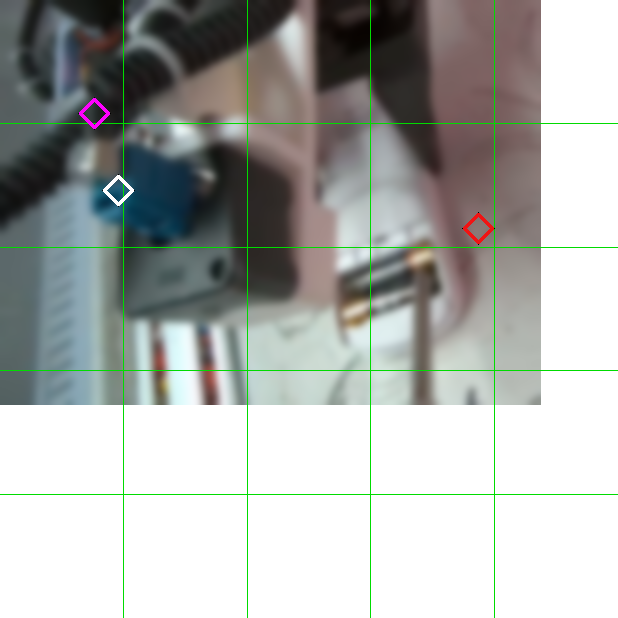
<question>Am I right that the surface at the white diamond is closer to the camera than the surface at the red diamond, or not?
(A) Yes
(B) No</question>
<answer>A</answer>
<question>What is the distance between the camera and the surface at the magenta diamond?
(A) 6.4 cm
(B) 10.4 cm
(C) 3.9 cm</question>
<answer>B</answer>
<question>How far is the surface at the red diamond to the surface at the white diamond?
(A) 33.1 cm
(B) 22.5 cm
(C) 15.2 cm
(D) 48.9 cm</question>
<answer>C</answer>
